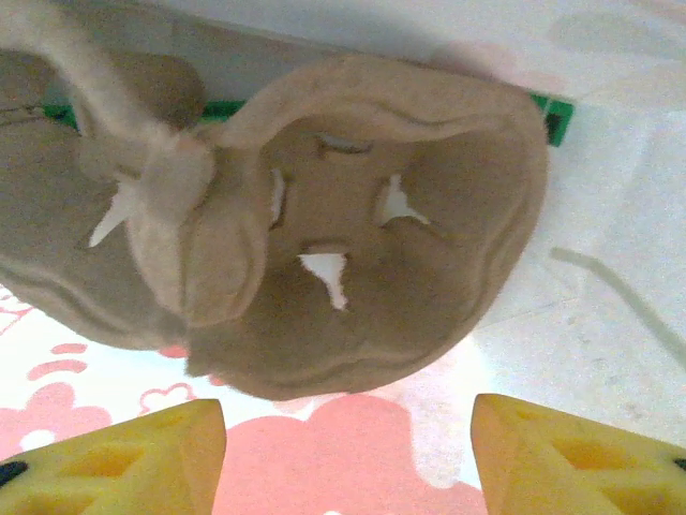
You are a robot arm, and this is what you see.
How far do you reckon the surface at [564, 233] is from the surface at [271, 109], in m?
0.16 metres
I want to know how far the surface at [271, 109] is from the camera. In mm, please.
75 millimetres
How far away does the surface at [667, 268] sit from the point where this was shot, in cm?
19 centimetres
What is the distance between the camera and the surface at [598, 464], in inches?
3 inches
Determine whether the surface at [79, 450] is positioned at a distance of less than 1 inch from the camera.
No
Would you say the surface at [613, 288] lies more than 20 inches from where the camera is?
No
